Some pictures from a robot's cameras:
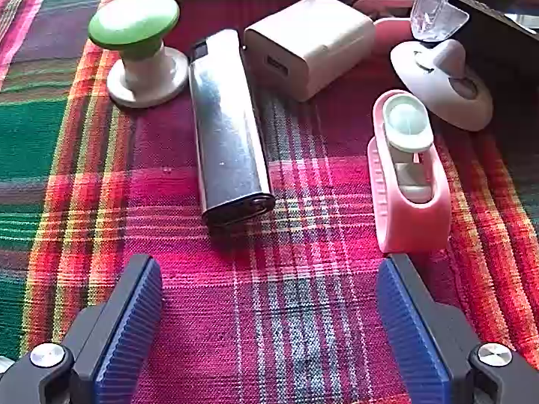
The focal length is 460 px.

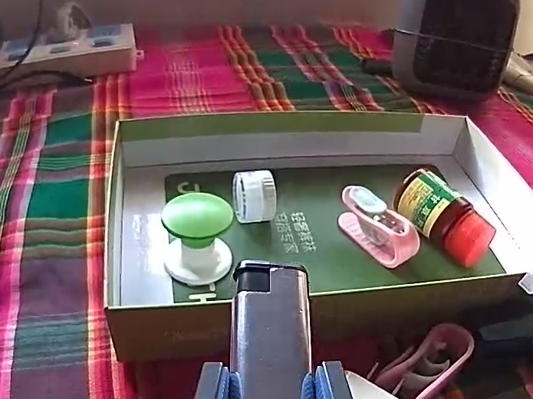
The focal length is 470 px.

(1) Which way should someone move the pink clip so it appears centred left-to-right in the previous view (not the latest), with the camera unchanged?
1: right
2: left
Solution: 2: left
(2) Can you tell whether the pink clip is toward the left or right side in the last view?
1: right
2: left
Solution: 1: right
